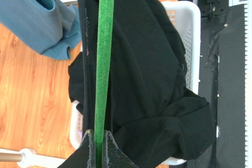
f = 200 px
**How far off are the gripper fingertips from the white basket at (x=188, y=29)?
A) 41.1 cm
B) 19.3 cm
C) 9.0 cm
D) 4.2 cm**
A

